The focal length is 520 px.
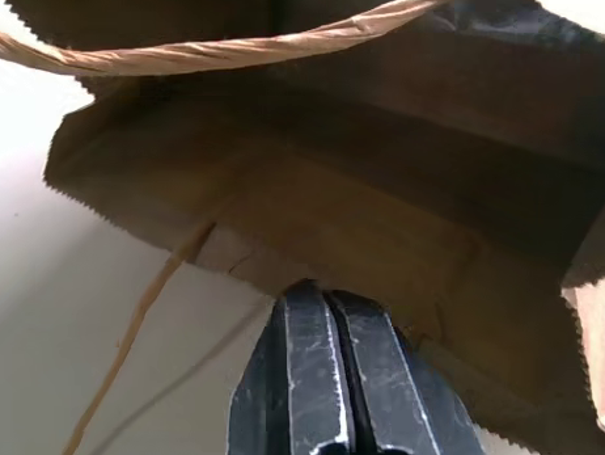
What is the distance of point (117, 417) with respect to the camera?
132 mm

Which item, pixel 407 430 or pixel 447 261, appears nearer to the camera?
pixel 407 430

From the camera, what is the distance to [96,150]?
17.3 cm

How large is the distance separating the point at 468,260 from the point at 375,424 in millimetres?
77

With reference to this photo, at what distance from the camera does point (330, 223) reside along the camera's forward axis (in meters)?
0.142

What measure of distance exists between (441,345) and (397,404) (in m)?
0.055

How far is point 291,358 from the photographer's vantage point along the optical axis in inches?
2.64

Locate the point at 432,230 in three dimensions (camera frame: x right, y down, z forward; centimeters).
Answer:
(3.4, 0.1, 13.9)

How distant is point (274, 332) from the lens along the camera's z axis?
0.074 metres

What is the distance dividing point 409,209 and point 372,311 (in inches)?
2.79

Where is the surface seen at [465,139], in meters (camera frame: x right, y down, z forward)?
(0.055, -0.030, 0.178)

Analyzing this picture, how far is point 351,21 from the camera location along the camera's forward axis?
77 millimetres

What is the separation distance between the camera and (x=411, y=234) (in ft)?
0.454

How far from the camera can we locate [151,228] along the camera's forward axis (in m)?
0.151

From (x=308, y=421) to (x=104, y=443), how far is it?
3.63 inches

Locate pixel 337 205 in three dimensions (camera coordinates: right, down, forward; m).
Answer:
(0.010, -0.006, 0.147)

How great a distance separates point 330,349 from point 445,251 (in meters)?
0.072

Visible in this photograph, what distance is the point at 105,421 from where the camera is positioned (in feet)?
0.431

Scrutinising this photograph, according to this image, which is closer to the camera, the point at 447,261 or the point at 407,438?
the point at 407,438

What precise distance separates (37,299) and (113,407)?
4.8 cm
